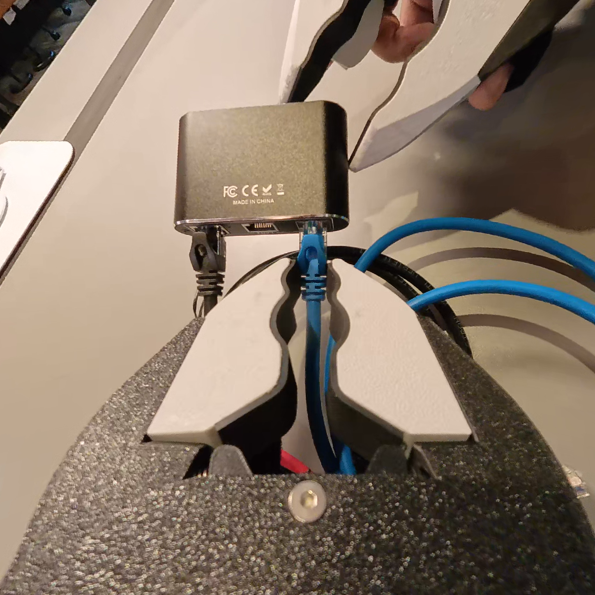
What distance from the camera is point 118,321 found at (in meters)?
0.235

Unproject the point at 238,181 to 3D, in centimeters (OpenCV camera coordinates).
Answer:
(-2.4, -4.9, 13.1)

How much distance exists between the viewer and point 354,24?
0.408ft

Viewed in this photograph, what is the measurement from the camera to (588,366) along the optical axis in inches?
5.16

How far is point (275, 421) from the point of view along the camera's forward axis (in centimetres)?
7.3

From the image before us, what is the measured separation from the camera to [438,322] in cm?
15.1

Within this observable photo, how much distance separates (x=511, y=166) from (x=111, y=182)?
32.5cm

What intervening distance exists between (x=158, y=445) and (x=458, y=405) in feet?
0.206

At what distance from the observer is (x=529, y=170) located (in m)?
0.167

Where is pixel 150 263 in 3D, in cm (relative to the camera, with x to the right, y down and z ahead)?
(-11.2, -2.6, 24.4)

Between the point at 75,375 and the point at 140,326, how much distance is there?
0.058m

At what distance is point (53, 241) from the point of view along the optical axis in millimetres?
297

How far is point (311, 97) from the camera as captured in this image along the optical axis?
0.247 metres

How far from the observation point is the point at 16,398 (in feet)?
0.796

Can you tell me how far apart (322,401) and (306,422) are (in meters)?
0.015

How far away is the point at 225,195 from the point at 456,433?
116mm

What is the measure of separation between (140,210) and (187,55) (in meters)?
0.196

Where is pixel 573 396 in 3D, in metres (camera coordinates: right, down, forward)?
(0.117, 0.042, 0.130)
